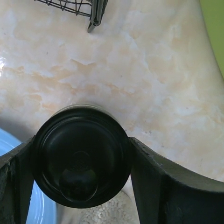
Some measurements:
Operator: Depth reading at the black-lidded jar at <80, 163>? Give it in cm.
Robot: 10.6
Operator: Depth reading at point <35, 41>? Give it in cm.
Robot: 21.3
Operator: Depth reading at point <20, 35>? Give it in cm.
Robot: 21.0
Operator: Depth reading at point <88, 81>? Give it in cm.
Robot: 22.3
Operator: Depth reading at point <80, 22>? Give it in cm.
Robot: 21.8
